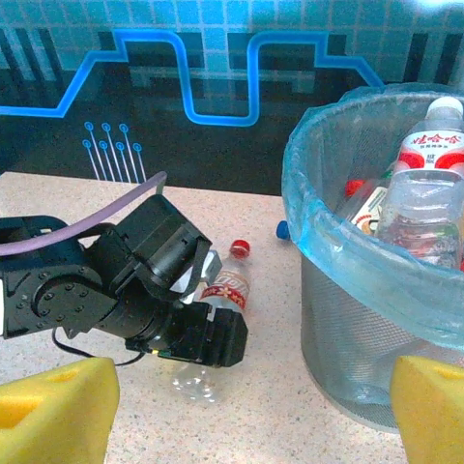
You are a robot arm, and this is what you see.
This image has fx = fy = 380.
right or left: to end up in the horizontal centre of the frame, which way does the label move?
left
Which item is farther from the fingertips of the robot's gripper, the red cap seen at (353, 184) or the bottle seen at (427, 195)?
the red cap
